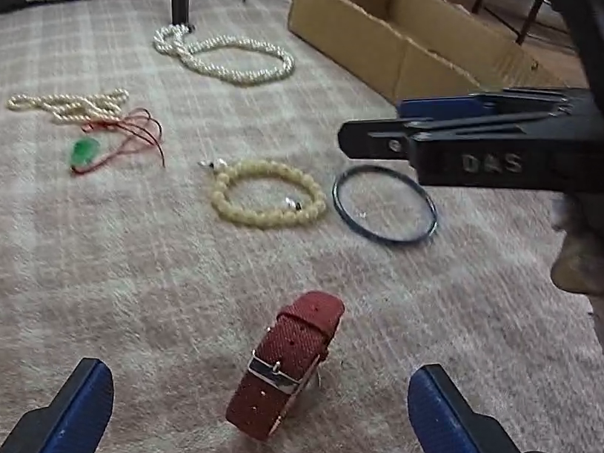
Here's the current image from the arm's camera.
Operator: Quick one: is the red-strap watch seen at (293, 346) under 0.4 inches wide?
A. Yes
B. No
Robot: B
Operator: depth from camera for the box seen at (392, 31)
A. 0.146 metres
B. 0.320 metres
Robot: B
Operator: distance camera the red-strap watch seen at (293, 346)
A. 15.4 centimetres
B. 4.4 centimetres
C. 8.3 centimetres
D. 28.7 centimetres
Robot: A
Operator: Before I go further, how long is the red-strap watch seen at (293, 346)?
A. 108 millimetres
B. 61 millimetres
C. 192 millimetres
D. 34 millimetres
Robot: B
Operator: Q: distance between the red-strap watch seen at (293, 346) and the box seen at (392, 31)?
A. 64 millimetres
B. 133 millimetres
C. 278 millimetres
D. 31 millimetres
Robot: C
